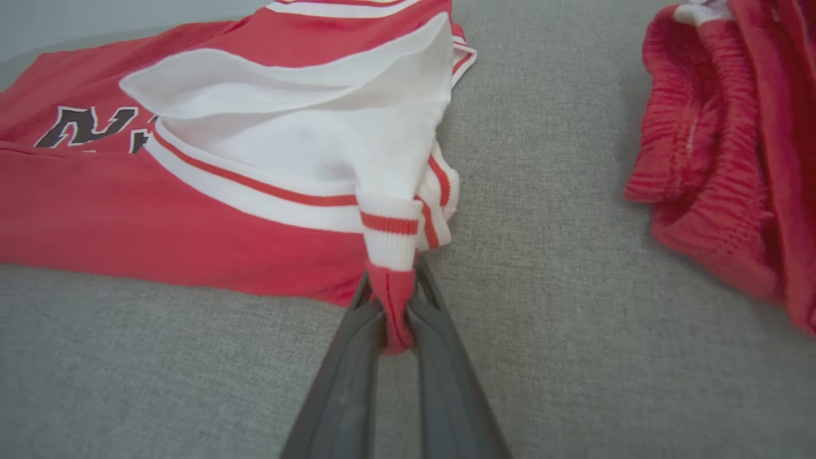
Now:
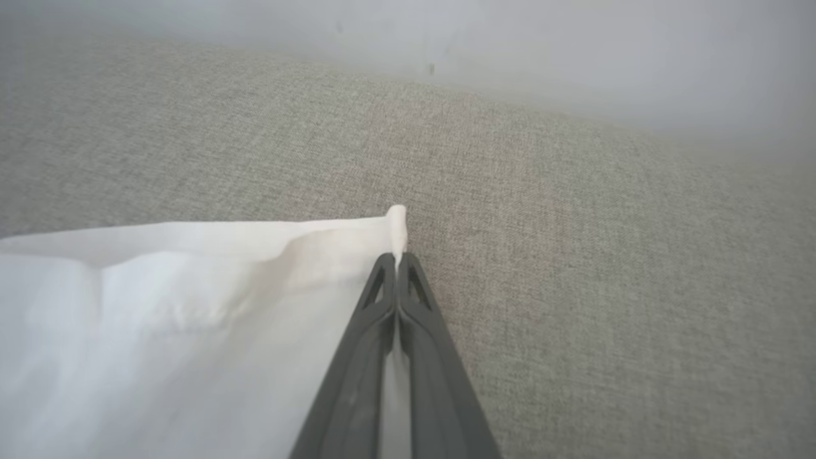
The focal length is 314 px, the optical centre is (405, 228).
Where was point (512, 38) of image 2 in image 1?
out of view
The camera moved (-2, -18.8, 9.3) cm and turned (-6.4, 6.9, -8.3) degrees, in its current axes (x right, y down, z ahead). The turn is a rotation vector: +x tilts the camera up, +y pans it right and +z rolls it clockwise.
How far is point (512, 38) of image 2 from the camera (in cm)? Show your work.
Same point in image 1: out of view, so can't triangulate
Depth by eye: about 23.5 cm
